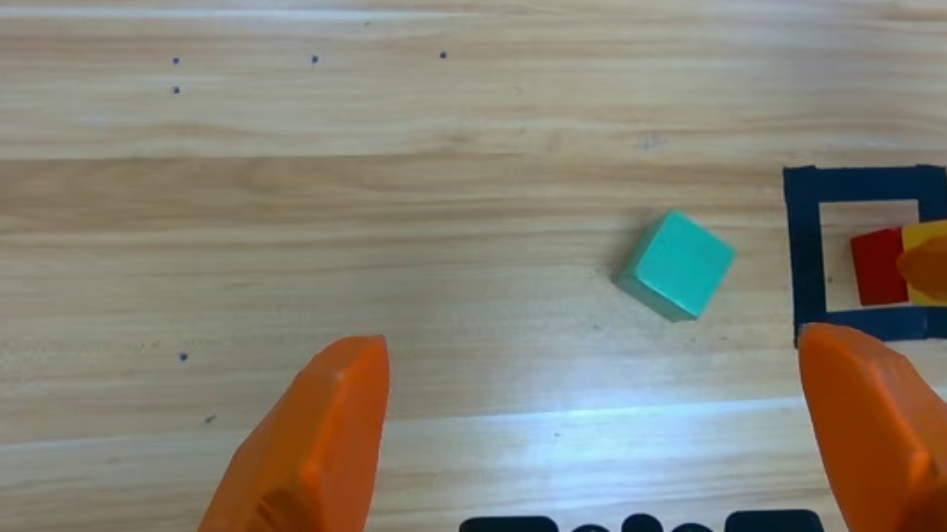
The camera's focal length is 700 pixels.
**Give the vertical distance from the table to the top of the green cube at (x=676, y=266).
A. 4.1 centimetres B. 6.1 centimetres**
A

